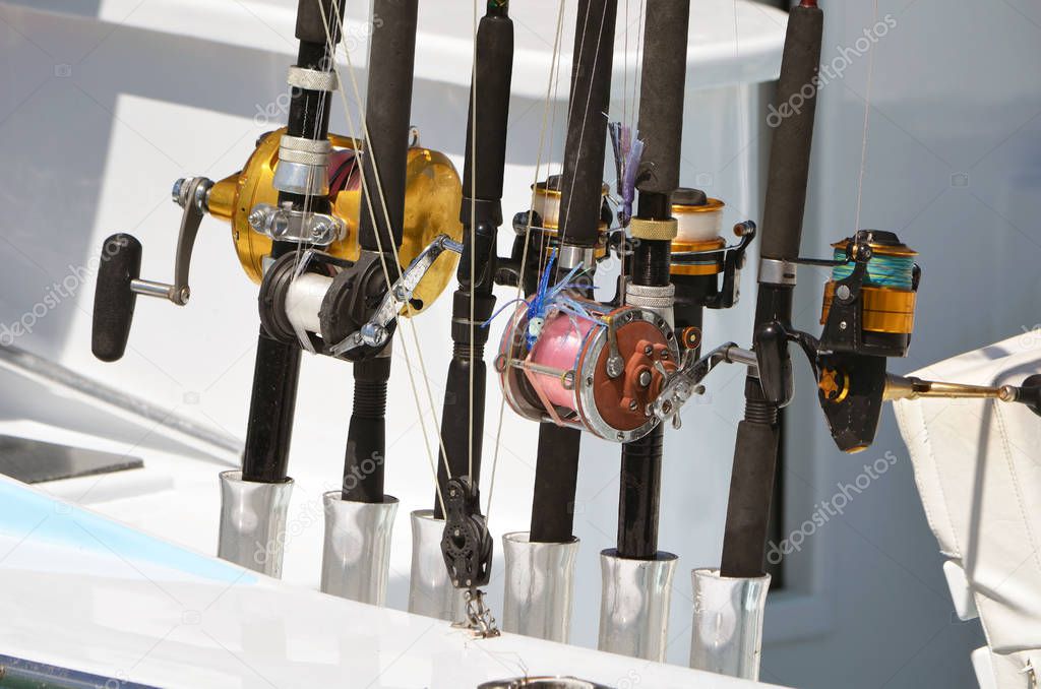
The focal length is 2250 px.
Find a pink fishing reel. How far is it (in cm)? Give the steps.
Location: (588, 367)
Endpoints: (495, 360), (670, 373)
Size in the image = √((670 − 495)² + (373 − 360)²) = 175 px
Physical size ≈ 11.0 cm
Distance from the camera = focal length × physical size / size in the image = 2250 × 11.0 / 175 = 141.4 cm
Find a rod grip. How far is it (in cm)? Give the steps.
Location: (489, 119)
Endpoints: (479, 221), (497, 14)
Size in the image = √((497 − 479)² + (221 − 14)²) = 208 px
Physical size ≈ 13.9 cm
Distance from the camera = focal length × physical size / size in the image = 2250 × 13.9 / 208 = 150.4 cm
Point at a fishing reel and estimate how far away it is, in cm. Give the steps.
Location: (313, 257)
Endpoints: (98, 278), (461, 229)
Size in the image = √((461 − 98)² + (278 − 229)²) = 366 px
Physical size ≈ 25.8 cm
Distance from the camera = focal length × physical size / size in the image = 2250 × 25.8 / 366 = 158.6 cm
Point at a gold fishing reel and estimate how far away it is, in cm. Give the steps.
Location: (346, 206)
Endpoints: (208, 194), (458, 218)
Size in the image = √((458 − 208)² + (218 − 194)²) = 251 px
Physical size ≈ 18.0 cm
Distance from the camera = focal length × physical size / size in the image = 2250 × 18.0 / 251 = 161.4 cm
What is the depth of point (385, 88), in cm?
146.6
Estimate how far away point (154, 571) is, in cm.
157.3
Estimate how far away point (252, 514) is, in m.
1.60
